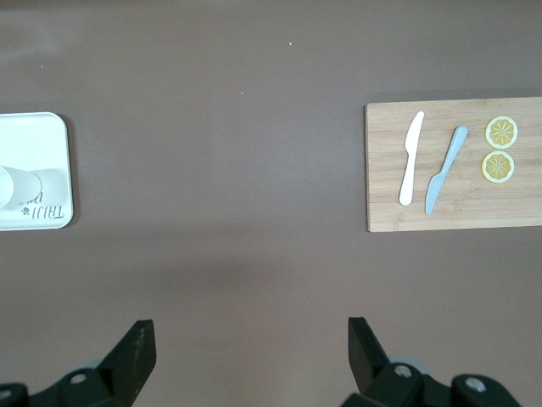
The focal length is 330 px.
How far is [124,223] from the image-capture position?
2.079 ft

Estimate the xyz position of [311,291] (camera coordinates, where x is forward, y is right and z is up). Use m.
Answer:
(0.635, 0.079, -0.169)

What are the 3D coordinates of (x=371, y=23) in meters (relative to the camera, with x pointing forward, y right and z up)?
(0.604, 0.187, 0.334)

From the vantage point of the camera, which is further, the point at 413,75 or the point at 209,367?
the point at 209,367

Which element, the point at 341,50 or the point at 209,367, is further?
the point at 209,367

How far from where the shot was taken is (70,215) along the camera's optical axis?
63.1 centimetres

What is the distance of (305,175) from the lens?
62.3cm

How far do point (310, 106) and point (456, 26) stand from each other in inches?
12.12

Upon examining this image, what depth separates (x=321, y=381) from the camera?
0.646 metres

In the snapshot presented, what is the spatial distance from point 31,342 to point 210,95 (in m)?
0.602

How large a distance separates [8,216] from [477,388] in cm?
78.6

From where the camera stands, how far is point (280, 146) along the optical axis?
0.620m

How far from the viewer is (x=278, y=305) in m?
0.638

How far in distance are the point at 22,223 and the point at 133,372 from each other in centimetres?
66.6

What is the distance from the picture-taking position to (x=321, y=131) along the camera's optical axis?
61.7 cm

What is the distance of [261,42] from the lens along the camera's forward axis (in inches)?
24.01

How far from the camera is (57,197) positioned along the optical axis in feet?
2.069

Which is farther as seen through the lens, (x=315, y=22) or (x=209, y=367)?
(x=209, y=367)

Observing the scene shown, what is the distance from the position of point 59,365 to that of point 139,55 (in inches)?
24.72

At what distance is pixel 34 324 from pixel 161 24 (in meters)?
0.633

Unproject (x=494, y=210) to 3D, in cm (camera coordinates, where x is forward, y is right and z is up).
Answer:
(61.4, 42.4, -1.3)
